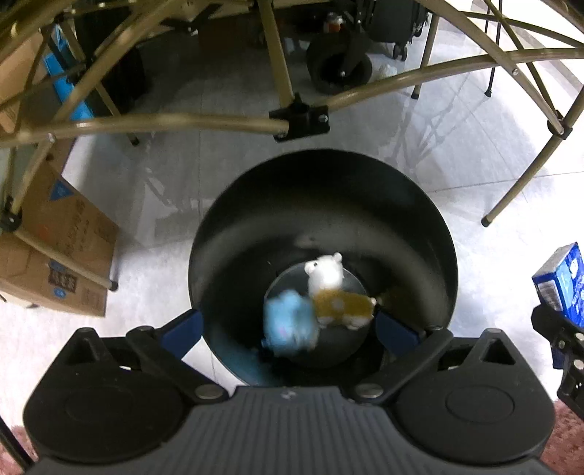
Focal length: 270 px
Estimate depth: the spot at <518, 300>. 41.7 cm
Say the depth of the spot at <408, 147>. 57.9 cm
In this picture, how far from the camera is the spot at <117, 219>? 55.7 cm
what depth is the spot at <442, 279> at 21.0 cm
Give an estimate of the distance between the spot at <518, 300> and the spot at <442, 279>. 41.8 cm
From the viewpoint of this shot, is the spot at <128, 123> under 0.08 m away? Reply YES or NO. NO
